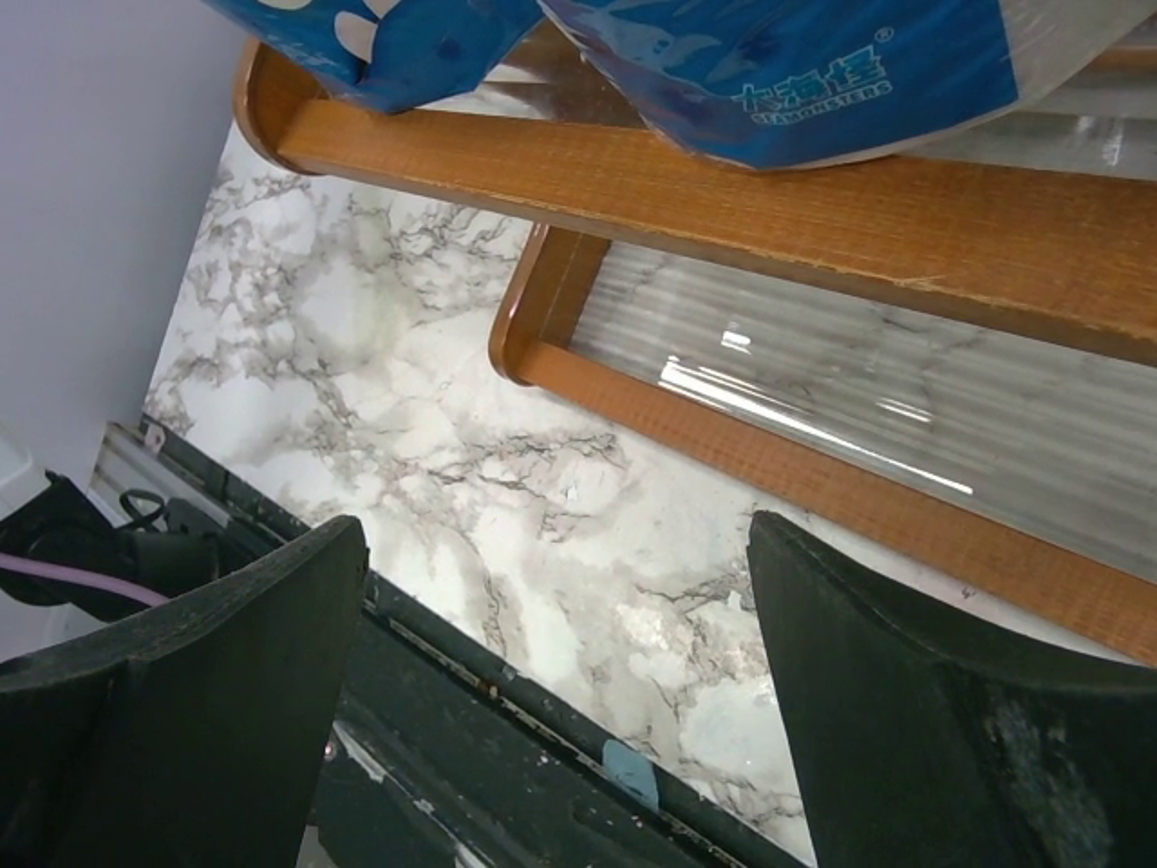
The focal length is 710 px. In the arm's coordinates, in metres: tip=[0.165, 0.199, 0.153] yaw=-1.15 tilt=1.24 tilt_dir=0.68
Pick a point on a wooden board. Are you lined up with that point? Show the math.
Wooden board: at (1091, 597)
Where the gripper would land if lowered straight down: (806, 573)
Error right in the image ≈ 0.085 m
Error up in the image ≈ -0.013 m
Image right, in the arm's axes = (cos(yaw), sin(yaw)) = (cos(-1.15), sin(-1.15)) = (0.408, -0.913)
Image up, in the arm's axes = (-sin(yaw), cos(yaw)) = (0.913, 0.408)
Move = error right * image right + error up * image up = 0.085 * (0.408, -0.913) + (-0.013) * (0.913, 0.408) = (0.023, -0.083) m
Goal = tip + move = (0.165, 0.199) + (0.023, -0.083) = (0.188, 0.116) m
Distance to move = sqrt(0.023^2 + (-0.083)^2) = 0.086 m
Lined up (within 0.02 m)? 0.086 >= 0.02, so no
